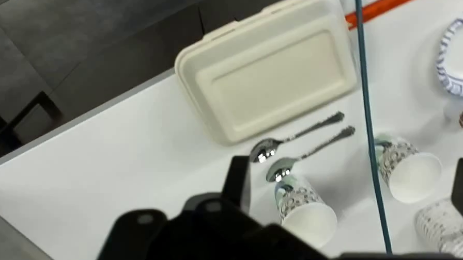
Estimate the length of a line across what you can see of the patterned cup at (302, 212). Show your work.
Actual size ≈ 12.1 cm
Edge pixels: (277, 184), (328, 241)
Size in the image = sqrt((328 - 277)^2 + (241 - 184)^2) = 76 px
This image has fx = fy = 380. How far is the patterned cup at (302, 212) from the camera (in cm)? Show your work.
Distance from the camera = focal length * actual size / size in the image = 380 * 12.1 / 76 = 60.5 cm
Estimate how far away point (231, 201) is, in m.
0.122
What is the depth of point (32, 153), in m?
0.534
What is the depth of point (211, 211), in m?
0.113
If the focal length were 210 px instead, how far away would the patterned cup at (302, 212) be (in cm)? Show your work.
Distance from the camera = focal length * actual size / size in the image = 210 * 12.1 / 76 = 33.4 cm
